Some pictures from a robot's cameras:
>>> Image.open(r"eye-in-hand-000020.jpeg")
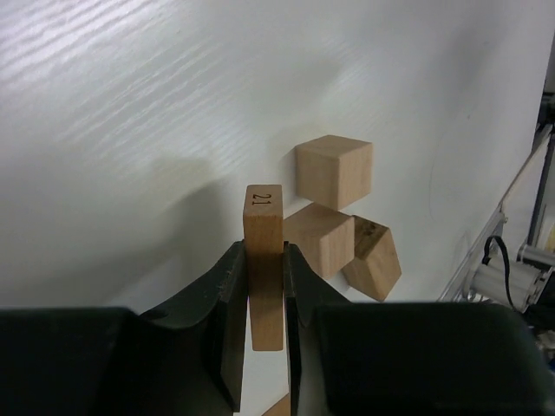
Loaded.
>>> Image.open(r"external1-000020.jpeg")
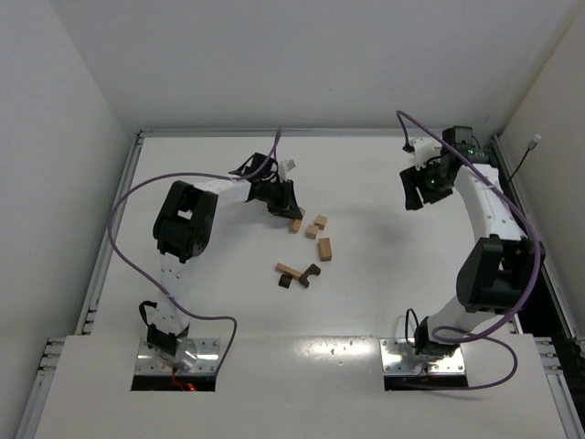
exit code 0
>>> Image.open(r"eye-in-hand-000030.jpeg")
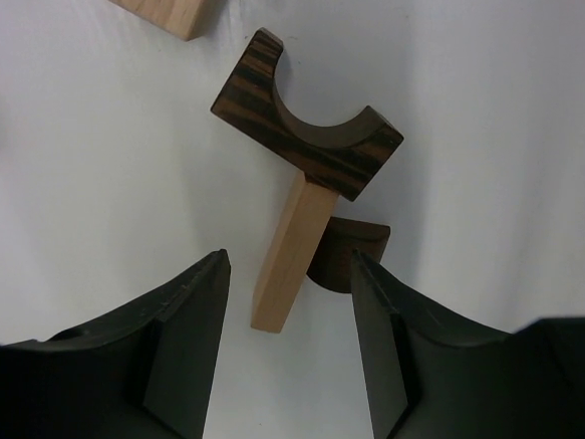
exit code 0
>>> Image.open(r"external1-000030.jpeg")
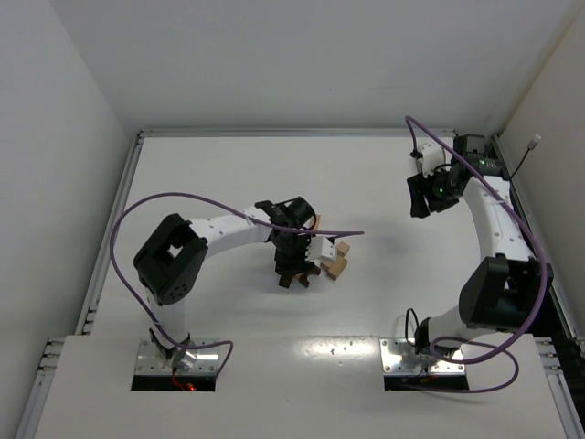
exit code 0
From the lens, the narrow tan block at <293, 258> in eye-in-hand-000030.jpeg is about 16.0 centimetres away.
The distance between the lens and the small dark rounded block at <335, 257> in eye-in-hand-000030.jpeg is 17.1 centimetres.
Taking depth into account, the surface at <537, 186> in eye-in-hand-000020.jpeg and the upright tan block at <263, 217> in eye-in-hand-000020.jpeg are 84.7 centimetres apart.
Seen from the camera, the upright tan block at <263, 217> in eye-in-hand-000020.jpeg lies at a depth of 12.1 centimetres.
